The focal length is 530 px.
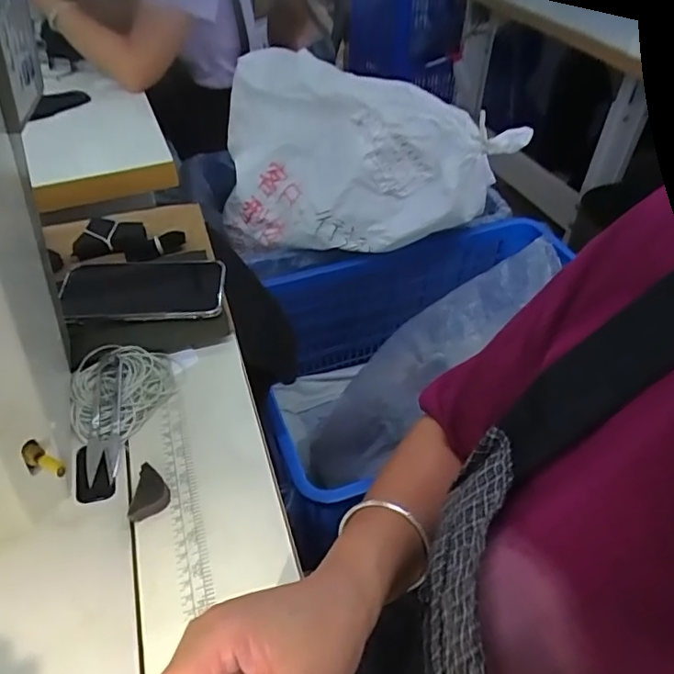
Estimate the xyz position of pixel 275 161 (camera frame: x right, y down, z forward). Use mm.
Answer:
(-108, -308, 924)

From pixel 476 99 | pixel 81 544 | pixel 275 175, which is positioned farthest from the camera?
pixel 476 99

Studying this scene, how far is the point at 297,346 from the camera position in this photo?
38.68 inches

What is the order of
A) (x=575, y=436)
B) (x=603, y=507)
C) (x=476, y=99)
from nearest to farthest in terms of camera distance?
(x=603, y=507) < (x=575, y=436) < (x=476, y=99)

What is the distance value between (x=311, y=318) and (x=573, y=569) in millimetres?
754

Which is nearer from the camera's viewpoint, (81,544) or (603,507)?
(603,507)

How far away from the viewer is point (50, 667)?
326 millimetres

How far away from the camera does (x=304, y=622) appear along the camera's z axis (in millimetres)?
245

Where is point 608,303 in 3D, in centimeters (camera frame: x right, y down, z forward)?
(13.2, -1.6, 25.6)

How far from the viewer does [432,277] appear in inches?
40.31

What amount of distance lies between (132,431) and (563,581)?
358 millimetres

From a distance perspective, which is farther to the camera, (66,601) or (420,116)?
(420,116)

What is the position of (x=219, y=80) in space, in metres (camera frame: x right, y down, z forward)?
(-0.265, -0.577, 1.186)

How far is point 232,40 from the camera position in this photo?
51.93 inches

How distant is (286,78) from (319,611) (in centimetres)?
86.0

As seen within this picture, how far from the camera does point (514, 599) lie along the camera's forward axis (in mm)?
233

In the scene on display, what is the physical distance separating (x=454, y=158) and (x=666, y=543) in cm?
75.6

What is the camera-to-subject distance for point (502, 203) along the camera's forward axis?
1.039m

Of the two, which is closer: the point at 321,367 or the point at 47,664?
the point at 47,664

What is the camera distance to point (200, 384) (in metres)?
0.500

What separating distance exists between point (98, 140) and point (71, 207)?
298mm

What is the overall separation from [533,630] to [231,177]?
3.612 ft

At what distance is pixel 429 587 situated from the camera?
10.98 inches
